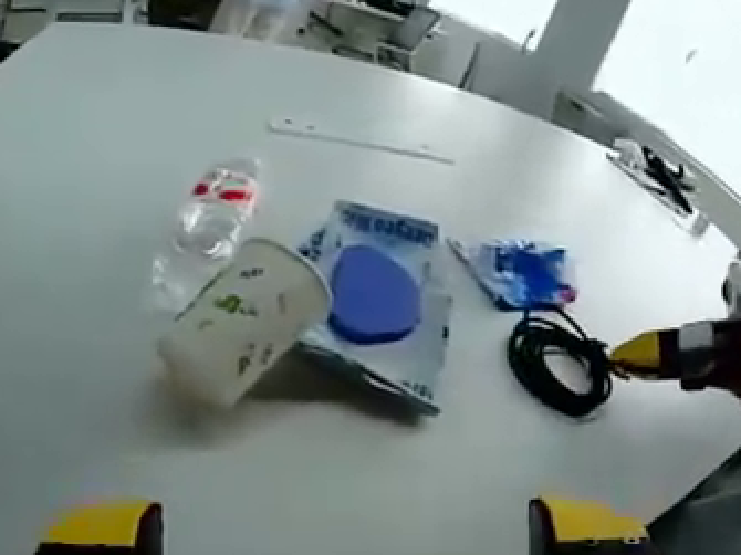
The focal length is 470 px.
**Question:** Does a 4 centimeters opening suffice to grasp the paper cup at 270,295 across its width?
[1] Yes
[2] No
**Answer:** 2

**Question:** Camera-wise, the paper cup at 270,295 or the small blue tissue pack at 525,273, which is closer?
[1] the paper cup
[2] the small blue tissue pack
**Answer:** 1

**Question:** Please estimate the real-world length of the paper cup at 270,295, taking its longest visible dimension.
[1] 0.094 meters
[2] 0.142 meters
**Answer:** 1

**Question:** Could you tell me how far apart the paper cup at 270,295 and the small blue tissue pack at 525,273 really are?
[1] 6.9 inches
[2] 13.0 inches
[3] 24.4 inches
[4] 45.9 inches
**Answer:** 2

